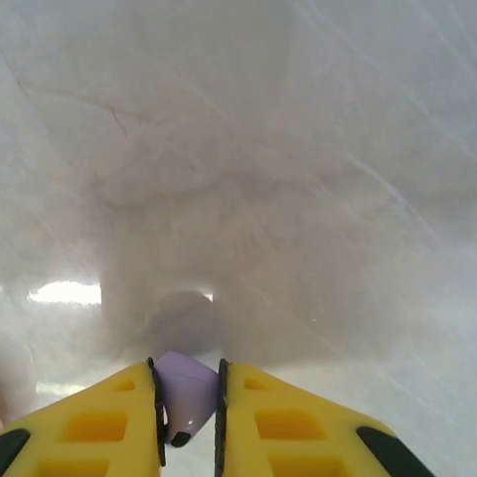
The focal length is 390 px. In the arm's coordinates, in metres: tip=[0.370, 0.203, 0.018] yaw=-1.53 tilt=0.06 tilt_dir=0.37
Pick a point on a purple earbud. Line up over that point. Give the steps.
Purple earbud: pixel (185, 386)
Where the gripper would land: (190, 387)
Error right in the picture ≈ -0.001 m
Error up in the picture ≈ 0.005 m
Picture right, in the arm's axes = (cos(yaw), sin(yaw)) = (cos(-1.53), sin(-1.53)) = (0.041, -0.999)
Picture up, in the arm's axes = (-sin(yaw), cos(yaw)) = (0.999, 0.041)
Move = error right × picture right + error up × picture up = -0.001 × (0.041, -0.999) + 0.005 × (0.999, 0.041) = (0.005, 0.001) m
New position = tip + move = (0.370, 0.203) + (0.005, 0.001) = (0.375, 0.204) m
Distance to move = √(0.005² + 0.001²) = 0.005 m
Lined up before the move (within 0.02 m)? 0.005 < 0.02, so yes
